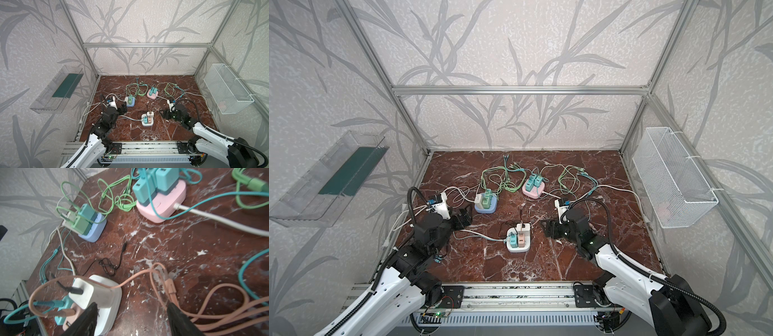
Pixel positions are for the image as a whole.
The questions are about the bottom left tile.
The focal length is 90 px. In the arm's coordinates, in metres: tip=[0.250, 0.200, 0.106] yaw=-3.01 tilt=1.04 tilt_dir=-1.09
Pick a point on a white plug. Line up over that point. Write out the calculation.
White plug: at (87, 292)
Going straight down, the gripper lands at: (157, 305)
Gap right in the image ≈ -0.081 m
Gap up in the image ≈ 0.017 m
Image right, in the arm's axes = (cos(yaw), sin(yaw)) = (cos(-3.01), sin(-3.01)) = (-0.991, -0.131)
Image up, in the arm's axes = (-sin(yaw), cos(yaw)) = (0.131, -0.991)
Move = gap right × image right + gap up × image up = -0.081 × (-0.991, -0.131) + 0.017 × (0.131, -0.991) = (0.082, -0.006) m
Target = tip + move = (0.250, 0.200) + (0.082, -0.006) = (0.332, 0.194) m
Length of the move = √(0.082² + (-0.006)²) = 0.082 m
Lined up to begin with (within 0.02 m)? 0.082 ≥ 0.02, so no
